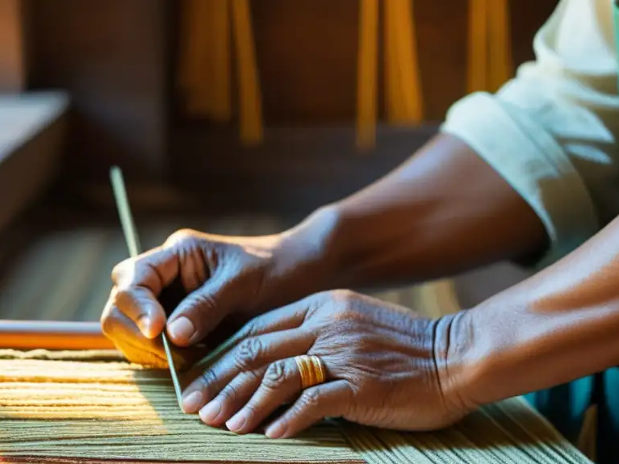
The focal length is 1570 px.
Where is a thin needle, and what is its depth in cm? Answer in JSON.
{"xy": [136, 252], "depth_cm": 100.6}
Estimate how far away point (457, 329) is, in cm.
92.5
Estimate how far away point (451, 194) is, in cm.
107.9
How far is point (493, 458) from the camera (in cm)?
88.3
